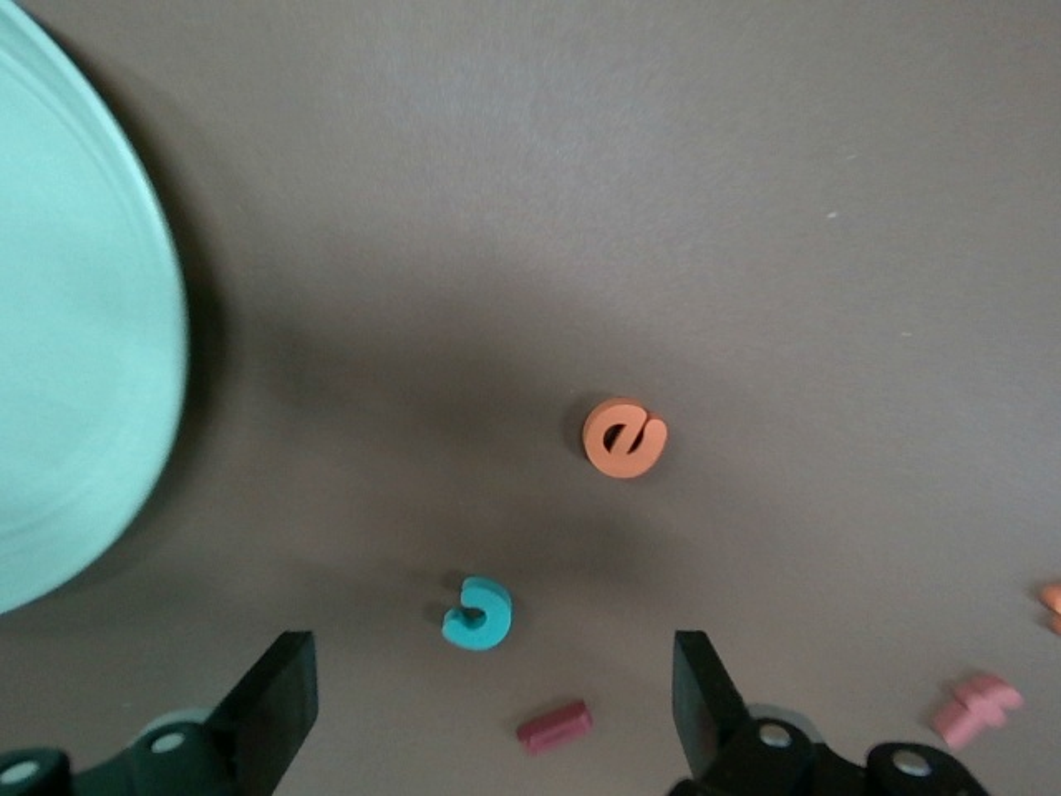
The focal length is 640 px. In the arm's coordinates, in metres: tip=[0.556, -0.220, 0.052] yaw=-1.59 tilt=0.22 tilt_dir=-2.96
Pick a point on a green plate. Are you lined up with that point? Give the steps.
Green plate: pixel (83, 330)
Where the gripper would land: (497, 533)
Error right in the image ≈ -0.120 m
Error up in the image ≈ 0.076 m
Image right, in the arm's axes = (cos(yaw), sin(yaw)) = (cos(-1.59), sin(-1.59)) = (-0.019, -1.000)
Image up, in the arm's axes = (-sin(yaw), cos(yaw)) = (1.000, -0.019)
Move = error right × image right + error up × image up = -0.120 × (-0.019, -1.000) + 0.076 × (1.000, -0.019) = (0.078, 0.119) m
New position = tip + move = (0.556, -0.220) + (0.078, 0.119) = (0.634, -0.101) m
Distance to move = √(0.078² + 0.119²) = 0.142 m
Lined up (within 0.02 m)? 0.142 ≥ 0.02, so no
